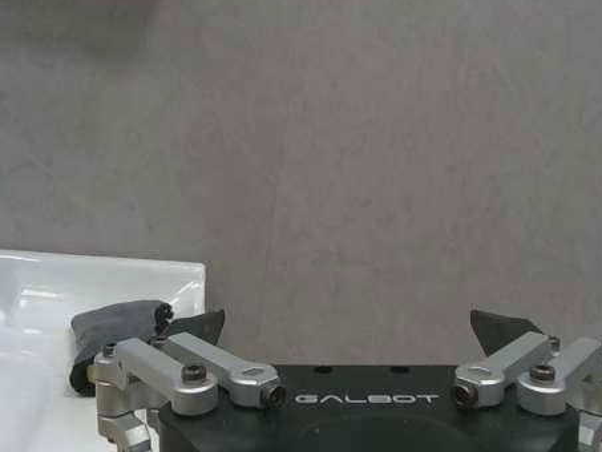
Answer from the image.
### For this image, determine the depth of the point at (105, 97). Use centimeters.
62.8

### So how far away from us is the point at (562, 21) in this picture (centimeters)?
72.9

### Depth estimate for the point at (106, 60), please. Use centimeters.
61.9

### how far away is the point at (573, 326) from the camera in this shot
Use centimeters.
85.4

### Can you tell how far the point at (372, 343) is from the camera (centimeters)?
78.8

